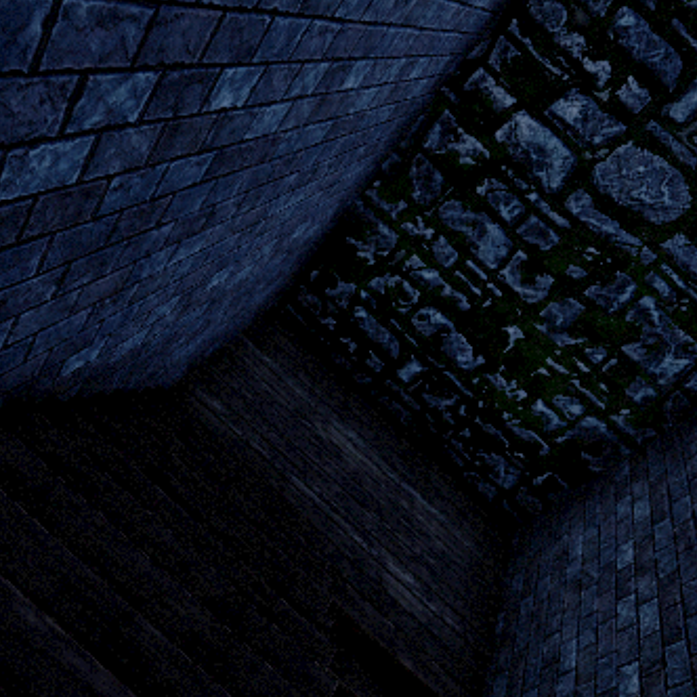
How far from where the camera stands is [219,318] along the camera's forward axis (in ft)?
18.7

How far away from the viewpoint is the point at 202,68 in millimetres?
2235

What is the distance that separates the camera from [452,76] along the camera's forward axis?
6859 millimetres

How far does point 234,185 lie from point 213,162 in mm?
486

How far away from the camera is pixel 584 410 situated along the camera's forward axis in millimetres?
7557

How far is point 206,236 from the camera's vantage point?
3.62 meters

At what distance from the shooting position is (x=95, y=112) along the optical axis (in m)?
1.85

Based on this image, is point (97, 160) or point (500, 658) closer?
point (97, 160)

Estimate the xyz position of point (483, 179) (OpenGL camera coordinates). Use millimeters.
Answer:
(1260, 1582, -7077)

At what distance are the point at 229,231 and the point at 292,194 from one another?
85cm

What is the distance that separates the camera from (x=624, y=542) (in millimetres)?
6226

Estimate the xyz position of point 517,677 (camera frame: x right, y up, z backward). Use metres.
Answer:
(1.46, -2.89, -5.75)

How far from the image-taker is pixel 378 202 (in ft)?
24.4

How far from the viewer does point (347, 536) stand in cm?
624

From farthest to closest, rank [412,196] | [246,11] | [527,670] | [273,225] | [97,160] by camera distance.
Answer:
[412,196] > [527,670] > [273,225] > [246,11] > [97,160]

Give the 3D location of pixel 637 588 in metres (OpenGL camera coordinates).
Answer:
(2.29, -1.97, -5.53)

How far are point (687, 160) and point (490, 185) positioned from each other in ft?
5.39

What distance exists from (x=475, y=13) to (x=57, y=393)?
168 inches

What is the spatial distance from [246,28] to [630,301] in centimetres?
567

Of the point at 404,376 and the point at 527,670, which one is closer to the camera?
the point at 527,670

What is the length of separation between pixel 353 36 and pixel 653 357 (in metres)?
5.08

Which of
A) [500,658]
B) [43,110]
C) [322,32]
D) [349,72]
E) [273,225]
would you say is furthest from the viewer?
[500,658]

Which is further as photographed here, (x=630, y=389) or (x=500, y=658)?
(x=630, y=389)
